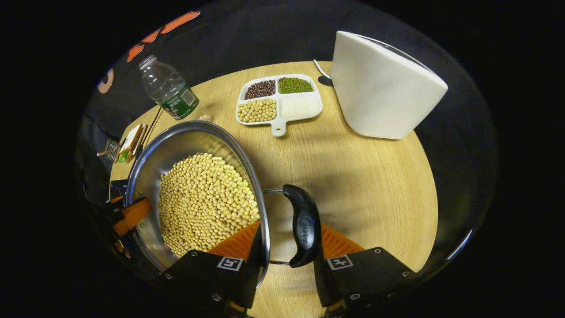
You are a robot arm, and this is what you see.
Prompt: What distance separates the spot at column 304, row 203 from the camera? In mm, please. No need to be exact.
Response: In camera coordinates, the spot at column 304, row 203 has a depth of 116 mm.

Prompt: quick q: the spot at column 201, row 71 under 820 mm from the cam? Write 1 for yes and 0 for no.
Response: 1

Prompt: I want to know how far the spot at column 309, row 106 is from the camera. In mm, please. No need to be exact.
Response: The camera is separated from the spot at column 309, row 106 by 234 mm.

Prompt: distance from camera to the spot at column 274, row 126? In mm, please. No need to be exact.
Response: From where the picture was taken, the spot at column 274, row 126 is about 211 mm away.

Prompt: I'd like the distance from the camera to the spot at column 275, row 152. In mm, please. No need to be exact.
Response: The estimated depth of the spot at column 275, row 152 from the camera is 211 mm.

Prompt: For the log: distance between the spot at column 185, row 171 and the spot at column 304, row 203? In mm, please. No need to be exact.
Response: The vector from the spot at column 185, row 171 to the spot at column 304, row 203 has a length of 212 mm.

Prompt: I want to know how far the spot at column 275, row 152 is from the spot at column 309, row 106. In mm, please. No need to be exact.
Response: The vector from the spot at column 275, row 152 to the spot at column 309, row 106 has a length of 117 mm.

